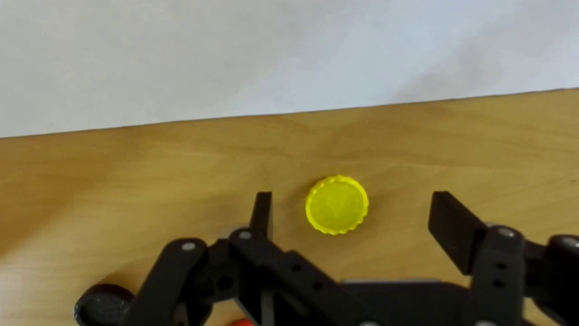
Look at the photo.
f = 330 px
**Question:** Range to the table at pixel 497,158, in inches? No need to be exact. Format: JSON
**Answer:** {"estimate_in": 7}

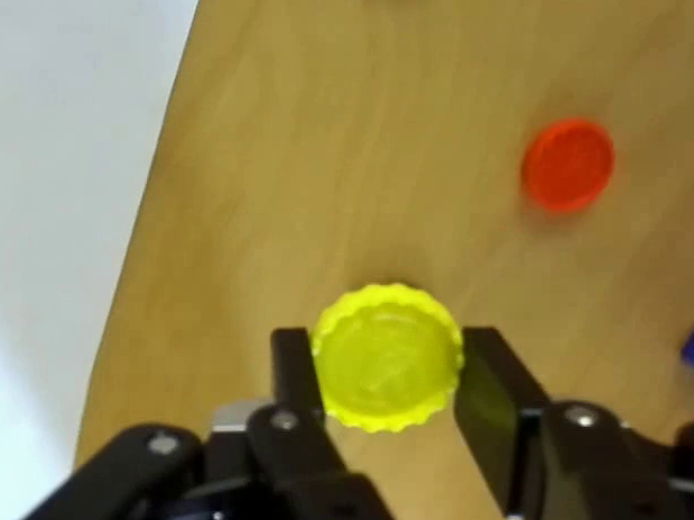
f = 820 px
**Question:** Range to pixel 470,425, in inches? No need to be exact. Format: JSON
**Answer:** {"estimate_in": 6}

